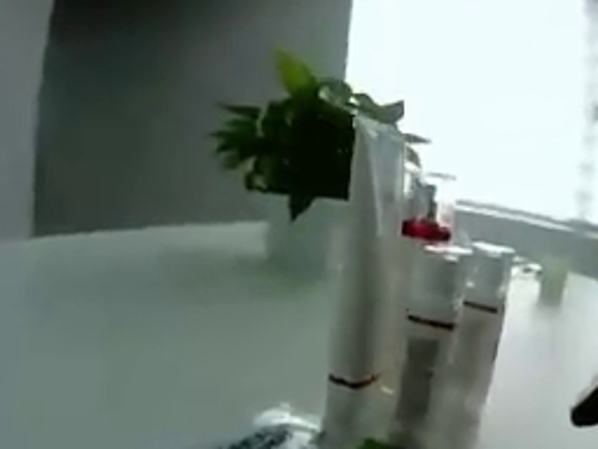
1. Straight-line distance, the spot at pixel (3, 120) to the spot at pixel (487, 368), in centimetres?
274.4 centimetres
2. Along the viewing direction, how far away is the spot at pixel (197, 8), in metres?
2.770 metres
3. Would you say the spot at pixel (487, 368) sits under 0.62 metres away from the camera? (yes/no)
Yes
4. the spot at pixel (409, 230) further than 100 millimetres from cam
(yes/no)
Yes
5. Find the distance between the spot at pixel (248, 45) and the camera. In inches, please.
102.3 inches
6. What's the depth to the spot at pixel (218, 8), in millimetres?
2697 millimetres
